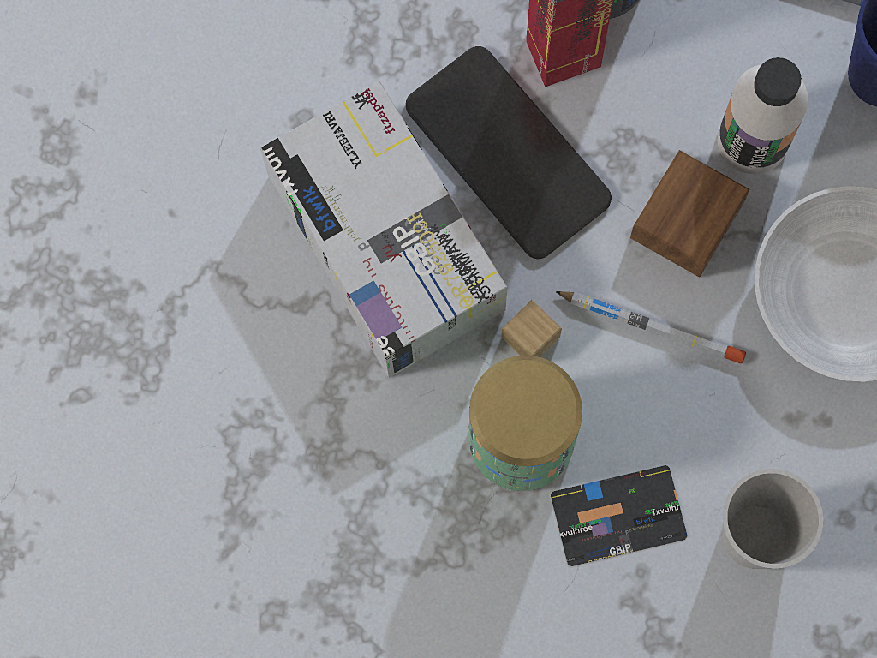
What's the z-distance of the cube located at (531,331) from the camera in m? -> around 1.42 meters
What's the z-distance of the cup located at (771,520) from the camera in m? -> around 1.41 meters
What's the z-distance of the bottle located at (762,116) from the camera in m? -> around 1.38 meters
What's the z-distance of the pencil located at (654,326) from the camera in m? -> around 1.44 meters
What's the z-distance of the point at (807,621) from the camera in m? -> around 1.40 meters
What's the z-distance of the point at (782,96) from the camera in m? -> around 1.35 meters
